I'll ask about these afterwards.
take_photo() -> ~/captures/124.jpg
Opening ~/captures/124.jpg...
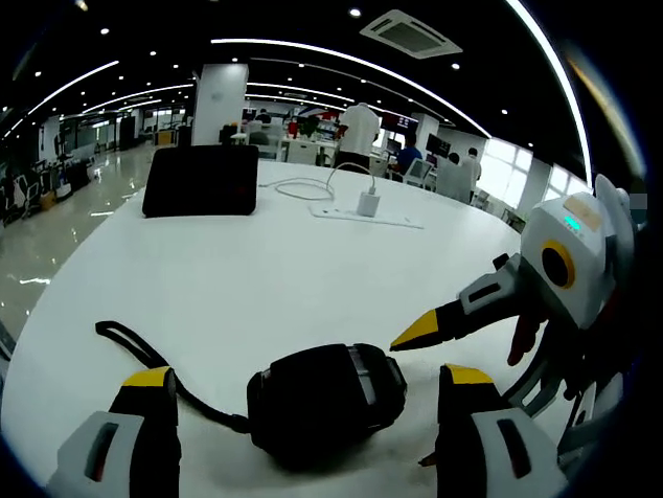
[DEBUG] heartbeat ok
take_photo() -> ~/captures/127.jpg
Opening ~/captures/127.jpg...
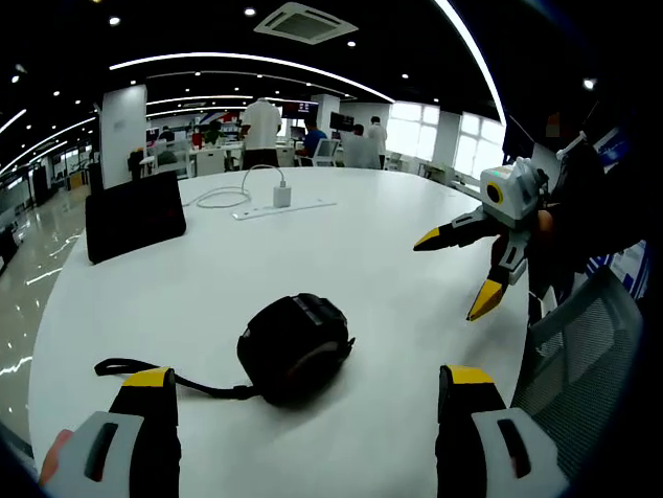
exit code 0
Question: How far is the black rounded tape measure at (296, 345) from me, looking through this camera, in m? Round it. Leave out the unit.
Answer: 0.13

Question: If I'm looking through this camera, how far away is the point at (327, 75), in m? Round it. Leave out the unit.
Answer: 4.18

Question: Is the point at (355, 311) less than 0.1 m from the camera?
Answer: No

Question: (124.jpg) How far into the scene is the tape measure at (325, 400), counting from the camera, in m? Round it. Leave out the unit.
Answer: 0.07

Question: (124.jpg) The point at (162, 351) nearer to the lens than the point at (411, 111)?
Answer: Yes

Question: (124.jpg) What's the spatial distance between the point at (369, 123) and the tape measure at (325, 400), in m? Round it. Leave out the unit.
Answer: 3.27

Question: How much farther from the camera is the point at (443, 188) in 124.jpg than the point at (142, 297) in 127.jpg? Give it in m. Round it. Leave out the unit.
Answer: 1.30

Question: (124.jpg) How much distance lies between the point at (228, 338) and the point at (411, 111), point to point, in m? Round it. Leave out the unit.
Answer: 7.53

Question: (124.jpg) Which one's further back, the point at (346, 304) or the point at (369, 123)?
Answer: point at (369, 123)

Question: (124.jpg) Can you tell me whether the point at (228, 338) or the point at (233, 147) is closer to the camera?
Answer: point at (228, 338)

